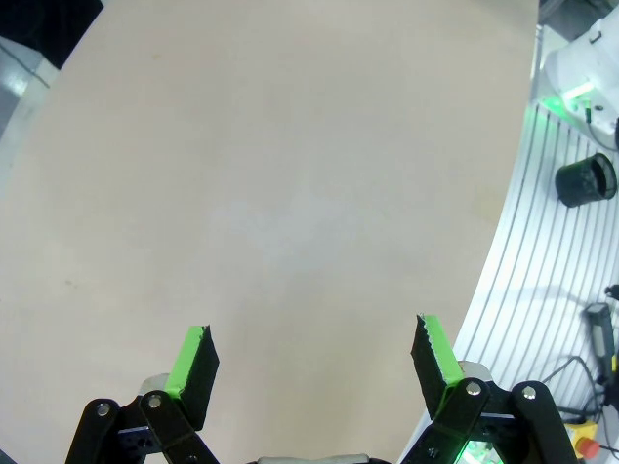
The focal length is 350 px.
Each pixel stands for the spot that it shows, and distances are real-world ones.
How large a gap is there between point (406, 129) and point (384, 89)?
0.183ft

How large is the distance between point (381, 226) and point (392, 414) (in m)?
0.21

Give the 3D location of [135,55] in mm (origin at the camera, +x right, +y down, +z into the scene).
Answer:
(-221, -225, 372)

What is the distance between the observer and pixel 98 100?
0.36 metres

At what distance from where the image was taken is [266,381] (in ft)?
1.15

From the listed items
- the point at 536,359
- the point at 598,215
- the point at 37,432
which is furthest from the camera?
the point at 598,215

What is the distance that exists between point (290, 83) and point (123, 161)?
211 mm

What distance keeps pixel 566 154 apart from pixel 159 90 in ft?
2.50

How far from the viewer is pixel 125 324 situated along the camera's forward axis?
1.131ft

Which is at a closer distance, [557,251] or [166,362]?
[166,362]

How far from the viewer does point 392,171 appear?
381 mm

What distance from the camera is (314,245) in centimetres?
36.7

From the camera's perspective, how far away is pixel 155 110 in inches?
14.50

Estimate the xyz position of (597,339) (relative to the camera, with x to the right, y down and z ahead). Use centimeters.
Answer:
(60.8, 22.5, 54.5)

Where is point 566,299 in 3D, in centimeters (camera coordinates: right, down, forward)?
(51.5, 13.4, 56.8)

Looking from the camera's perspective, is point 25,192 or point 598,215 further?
point 598,215

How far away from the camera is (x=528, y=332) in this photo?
1.808 feet

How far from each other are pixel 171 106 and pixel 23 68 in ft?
4.50

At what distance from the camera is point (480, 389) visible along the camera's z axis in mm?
89

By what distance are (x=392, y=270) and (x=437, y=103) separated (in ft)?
0.69

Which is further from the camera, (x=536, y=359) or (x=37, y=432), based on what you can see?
(x=536, y=359)

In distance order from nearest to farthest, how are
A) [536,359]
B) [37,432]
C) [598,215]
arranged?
[37,432] < [536,359] < [598,215]

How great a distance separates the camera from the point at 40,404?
322 millimetres
